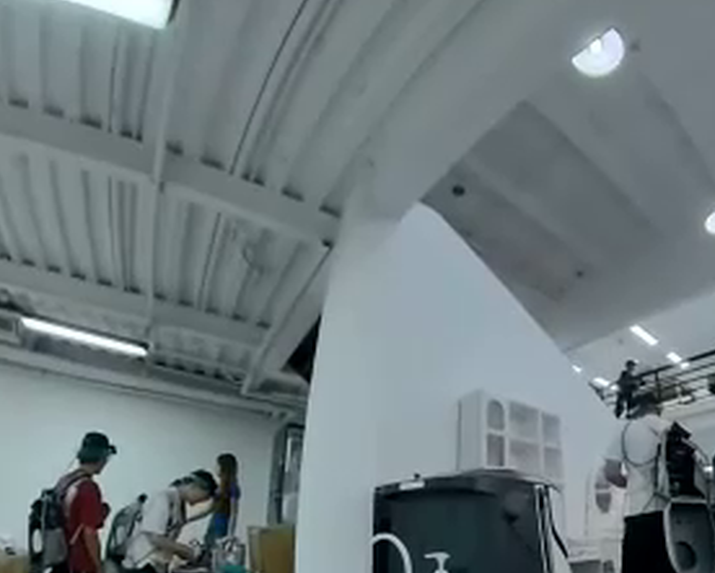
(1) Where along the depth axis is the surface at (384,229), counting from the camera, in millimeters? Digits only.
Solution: 2147
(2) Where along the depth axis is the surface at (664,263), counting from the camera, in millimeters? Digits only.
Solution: 5636
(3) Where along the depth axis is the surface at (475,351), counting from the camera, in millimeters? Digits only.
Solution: 3277
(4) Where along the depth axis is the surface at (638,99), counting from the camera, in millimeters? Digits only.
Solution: 4348
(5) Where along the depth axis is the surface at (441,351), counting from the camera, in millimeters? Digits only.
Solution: 3065
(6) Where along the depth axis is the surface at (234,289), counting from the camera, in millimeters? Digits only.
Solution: 3402
